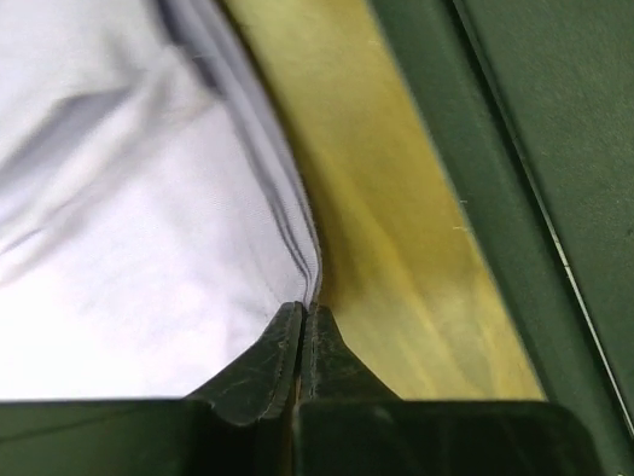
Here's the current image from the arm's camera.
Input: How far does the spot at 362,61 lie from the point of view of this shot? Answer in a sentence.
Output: Its depth is about 14.3 cm.
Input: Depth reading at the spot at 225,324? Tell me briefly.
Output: Roughly 19.4 cm.
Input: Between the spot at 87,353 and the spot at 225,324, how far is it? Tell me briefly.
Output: 7.5 cm
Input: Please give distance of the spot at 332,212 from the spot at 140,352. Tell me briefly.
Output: Looks like 11.4 cm.
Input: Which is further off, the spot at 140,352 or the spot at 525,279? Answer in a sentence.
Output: The spot at 140,352 sits farther back.
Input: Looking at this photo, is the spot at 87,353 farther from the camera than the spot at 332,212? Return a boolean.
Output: true
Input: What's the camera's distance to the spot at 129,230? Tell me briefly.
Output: Looks like 18.9 cm.
